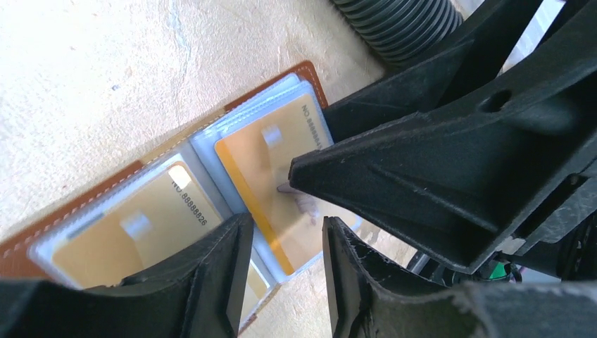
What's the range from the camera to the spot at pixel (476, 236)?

Somewhere near 11.3 cm.

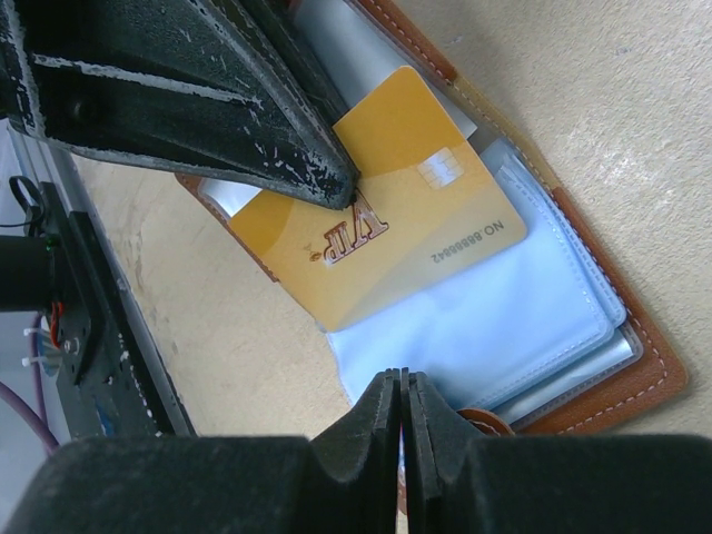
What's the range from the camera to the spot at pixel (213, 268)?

Somewhere near 26.6 cm.

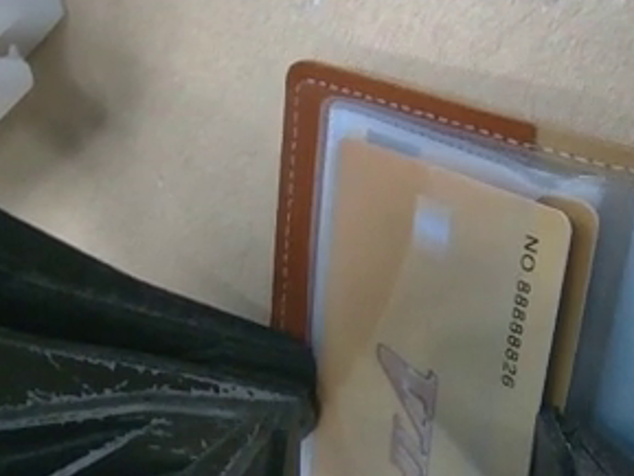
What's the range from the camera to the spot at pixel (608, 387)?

Somewhere near 14.2 cm.

